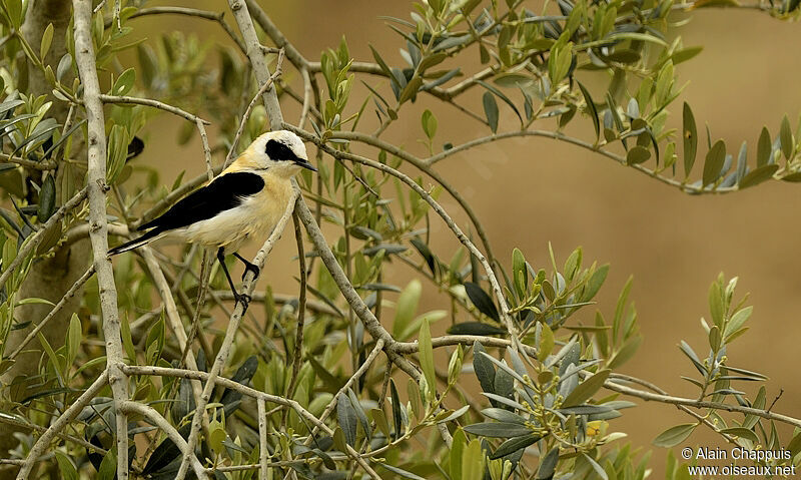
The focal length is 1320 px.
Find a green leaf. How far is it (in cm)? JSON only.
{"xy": [427, 357], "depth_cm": 70.9}
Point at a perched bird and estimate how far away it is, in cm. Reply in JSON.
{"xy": [234, 202], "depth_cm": 90.2}
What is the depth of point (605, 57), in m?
0.96
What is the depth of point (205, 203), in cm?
88.4
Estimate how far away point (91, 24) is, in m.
0.85
